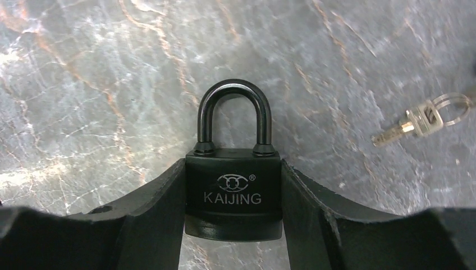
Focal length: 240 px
Input: If the robot pushed the key located at column 422, row 122 sideways toward the black shackle located at column 230, row 86, would it push to the left or right, as seen by the camera? Format: JSON
Output: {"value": "left"}
Input: In a mirrored copy of this image, which would be further right, the key located at column 422, row 122 or the black shackle located at column 230, row 86? Format: JSON
Output: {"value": "the black shackle"}
